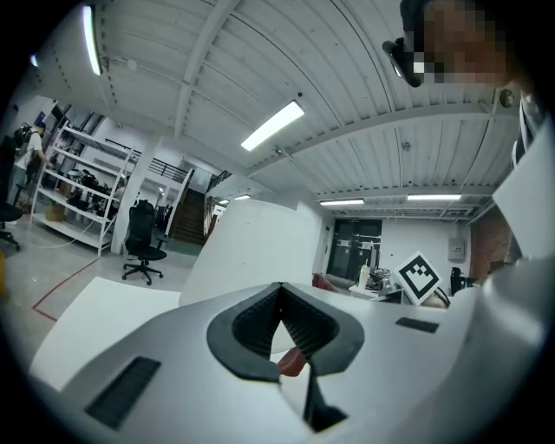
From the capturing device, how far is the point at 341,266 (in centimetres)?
430.7

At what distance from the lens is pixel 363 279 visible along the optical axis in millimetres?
1253

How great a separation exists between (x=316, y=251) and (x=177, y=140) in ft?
16.117

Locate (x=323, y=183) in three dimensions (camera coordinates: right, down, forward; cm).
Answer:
(118.5, -96.1, 330.9)

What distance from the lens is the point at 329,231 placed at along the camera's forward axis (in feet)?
15.501

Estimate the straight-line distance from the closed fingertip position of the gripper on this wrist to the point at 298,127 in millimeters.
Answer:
2313

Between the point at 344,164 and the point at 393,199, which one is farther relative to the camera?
the point at 393,199

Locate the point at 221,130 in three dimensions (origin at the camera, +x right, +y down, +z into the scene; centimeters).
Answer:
(-111.4, -175.1, 216.0)

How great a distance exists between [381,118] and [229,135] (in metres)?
2.588

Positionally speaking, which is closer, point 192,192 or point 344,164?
point 344,164

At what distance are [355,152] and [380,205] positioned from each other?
2.225 metres

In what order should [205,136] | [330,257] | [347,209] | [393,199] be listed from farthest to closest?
1. [330,257]
2. [347,209]
3. [393,199]
4. [205,136]

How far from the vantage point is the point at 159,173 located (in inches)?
194.80

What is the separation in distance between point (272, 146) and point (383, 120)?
1.933 metres

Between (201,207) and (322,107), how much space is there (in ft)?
18.021

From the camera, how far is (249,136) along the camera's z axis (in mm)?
1717

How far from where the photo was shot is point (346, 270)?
4.156 meters

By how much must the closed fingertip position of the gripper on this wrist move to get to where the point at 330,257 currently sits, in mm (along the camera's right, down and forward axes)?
(1978, 1408, 4545)

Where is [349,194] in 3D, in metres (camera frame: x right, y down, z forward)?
(1.927, -0.679, 3.287)

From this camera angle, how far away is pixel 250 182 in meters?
3.775

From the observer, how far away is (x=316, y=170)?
112.03 inches

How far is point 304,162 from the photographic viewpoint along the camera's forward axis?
2.682 m

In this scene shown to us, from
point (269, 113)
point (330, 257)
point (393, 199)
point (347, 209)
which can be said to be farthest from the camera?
point (330, 257)

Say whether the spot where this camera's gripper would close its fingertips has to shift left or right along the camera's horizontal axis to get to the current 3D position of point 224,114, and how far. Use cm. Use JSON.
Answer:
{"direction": "left", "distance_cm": 92.6}

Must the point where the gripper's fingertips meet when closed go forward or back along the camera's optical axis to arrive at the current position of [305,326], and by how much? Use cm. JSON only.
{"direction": "back", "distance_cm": 3.2}

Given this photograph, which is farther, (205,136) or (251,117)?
(205,136)

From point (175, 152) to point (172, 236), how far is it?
4.162 meters
